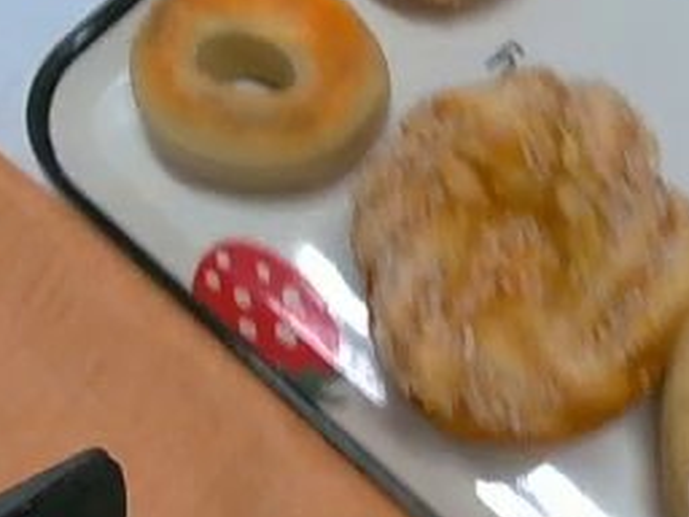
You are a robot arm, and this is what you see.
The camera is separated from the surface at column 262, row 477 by 38 centimeters.
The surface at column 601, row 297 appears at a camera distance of 32 centimeters.
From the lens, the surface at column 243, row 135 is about 39 centimeters away.
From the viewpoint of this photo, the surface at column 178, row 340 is 40 centimeters away.
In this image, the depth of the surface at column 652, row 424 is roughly 38 centimeters.
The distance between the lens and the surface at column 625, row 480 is 38 centimeters.
